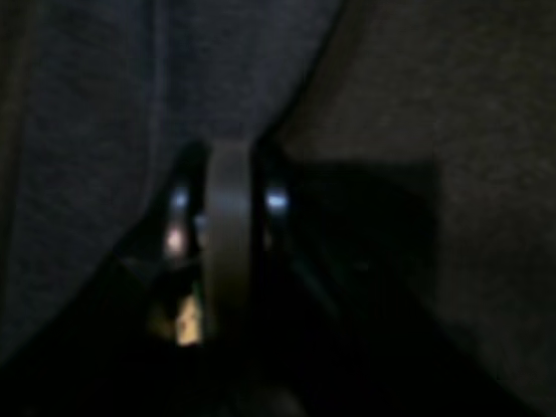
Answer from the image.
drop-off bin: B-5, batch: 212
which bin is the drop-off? B-5
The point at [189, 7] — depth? 12.1cm.
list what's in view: Dark bluish fabric, a brownish textured surface, and a dark gripper with some shiny spots.
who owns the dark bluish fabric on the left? Can't tell from a photo.
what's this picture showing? A dim, blurry close-up of a dark gripper over bluish fabric next to a brownish textured surface.
